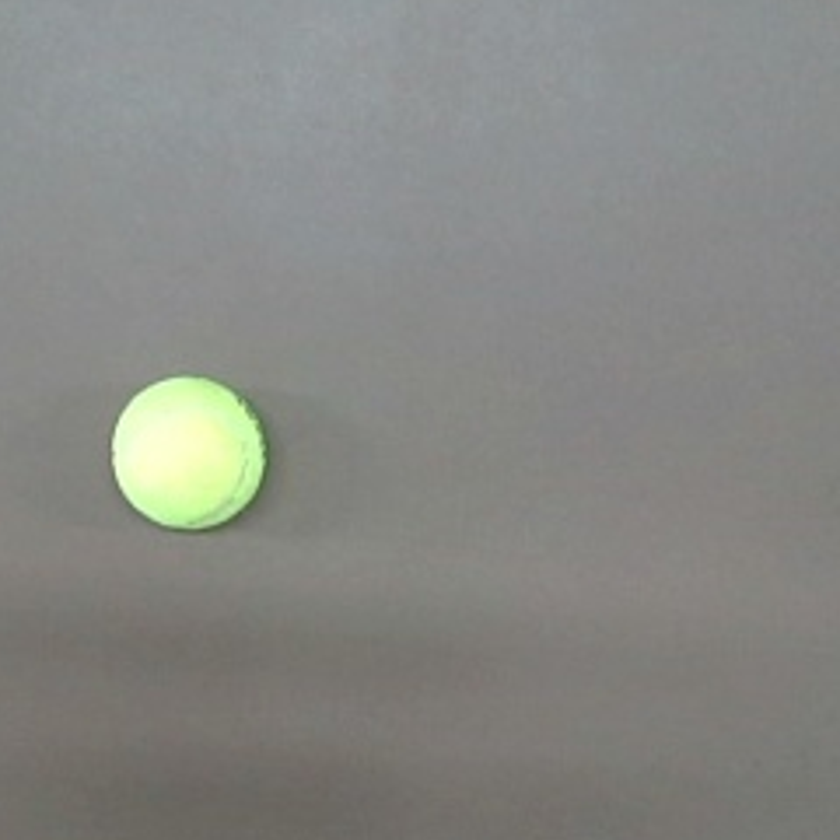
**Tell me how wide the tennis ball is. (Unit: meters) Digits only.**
0.067

